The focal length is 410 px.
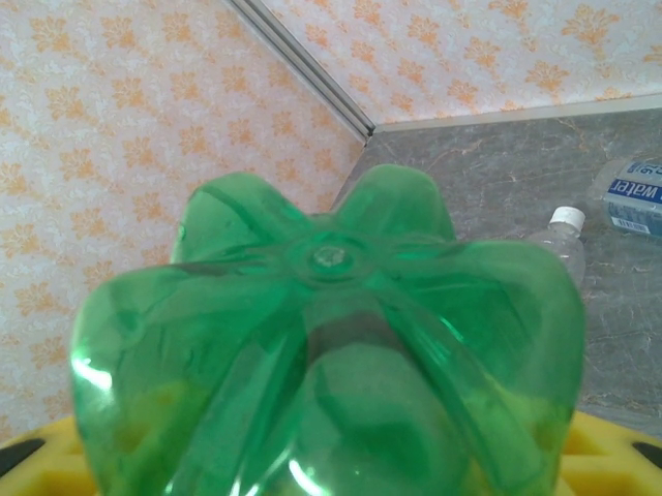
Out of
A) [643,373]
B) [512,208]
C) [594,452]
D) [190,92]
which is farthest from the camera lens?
[190,92]

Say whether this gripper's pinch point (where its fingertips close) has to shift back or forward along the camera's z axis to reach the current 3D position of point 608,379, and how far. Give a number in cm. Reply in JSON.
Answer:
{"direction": "forward", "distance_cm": 26.8}

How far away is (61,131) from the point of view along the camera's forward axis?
2.013 ft

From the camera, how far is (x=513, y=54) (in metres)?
0.55

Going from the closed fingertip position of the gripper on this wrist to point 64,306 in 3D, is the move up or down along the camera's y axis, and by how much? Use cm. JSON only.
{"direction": "down", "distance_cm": 6.5}

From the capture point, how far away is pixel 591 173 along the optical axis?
47.5 cm

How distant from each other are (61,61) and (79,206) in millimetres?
217

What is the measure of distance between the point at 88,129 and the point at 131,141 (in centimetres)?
6.3

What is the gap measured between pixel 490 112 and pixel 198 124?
508 millimetres

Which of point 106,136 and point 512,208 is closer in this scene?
point 512,208

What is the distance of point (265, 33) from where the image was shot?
753 mm

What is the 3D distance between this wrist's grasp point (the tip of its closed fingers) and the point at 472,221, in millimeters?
509

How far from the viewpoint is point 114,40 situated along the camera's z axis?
2.079ft

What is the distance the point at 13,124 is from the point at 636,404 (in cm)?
81.9

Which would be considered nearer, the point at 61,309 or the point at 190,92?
the point at 61,309

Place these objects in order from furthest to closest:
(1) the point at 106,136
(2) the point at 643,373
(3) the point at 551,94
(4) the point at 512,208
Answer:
(1) the point at 106,136
(3) the point at 551,94
(4) the point at 512,208
(2) the point at 643,373

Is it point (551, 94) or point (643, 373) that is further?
point (551, 94)

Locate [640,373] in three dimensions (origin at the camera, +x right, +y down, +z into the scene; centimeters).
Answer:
(26.5, 11.2, 34.8)

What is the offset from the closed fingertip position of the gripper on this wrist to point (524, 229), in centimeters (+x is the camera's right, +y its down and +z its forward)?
(23.4, -5.3, 40.3)

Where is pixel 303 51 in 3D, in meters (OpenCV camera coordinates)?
(-0.062, -0.381, 0.791)

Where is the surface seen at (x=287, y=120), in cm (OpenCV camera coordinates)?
(-9.8, -25.4, 82.6)

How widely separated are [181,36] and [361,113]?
0.38m

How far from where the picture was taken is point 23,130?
58.7 cm

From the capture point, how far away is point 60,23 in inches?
23.31

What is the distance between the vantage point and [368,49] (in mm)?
698

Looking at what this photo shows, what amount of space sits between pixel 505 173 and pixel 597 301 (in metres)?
0.23

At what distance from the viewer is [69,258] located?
2.120 feet
